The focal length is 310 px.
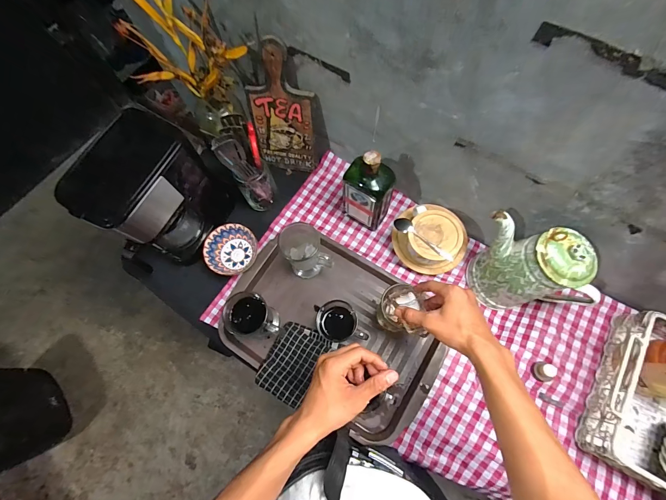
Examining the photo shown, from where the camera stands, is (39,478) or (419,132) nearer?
(419,132)

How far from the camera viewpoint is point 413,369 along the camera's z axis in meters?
0.60

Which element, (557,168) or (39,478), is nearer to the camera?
(557,168)

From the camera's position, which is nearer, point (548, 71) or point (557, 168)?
point (548, 71)

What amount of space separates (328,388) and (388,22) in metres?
0.46

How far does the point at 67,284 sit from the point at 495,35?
169.1 cm

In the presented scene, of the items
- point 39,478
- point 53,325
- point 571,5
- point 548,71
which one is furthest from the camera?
point 53,325

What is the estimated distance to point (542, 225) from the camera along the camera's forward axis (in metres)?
0.55

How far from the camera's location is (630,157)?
0.37 m

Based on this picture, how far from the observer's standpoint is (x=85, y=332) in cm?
125.2

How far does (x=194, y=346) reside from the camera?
1275 mm

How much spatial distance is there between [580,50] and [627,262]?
1.227 feet

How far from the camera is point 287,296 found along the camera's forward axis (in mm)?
662

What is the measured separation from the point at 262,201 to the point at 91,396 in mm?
1152

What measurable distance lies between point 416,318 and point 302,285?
0.31m

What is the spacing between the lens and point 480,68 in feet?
1.25

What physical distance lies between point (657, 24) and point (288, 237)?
52.2 centimetres

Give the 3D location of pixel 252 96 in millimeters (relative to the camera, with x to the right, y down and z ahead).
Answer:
(-159, -302, 608)

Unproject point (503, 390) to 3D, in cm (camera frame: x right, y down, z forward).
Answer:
(18.2, 15.1, 33.1)

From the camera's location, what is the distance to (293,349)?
604 mm

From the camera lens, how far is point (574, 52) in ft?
1.03

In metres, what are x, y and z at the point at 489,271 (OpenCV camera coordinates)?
(0.296, 0.041, 0.583)

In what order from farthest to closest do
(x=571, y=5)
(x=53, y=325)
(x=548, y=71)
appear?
1. (x=53, y=325)
2. (x=548, y=71)
3. (x=571, y=5)
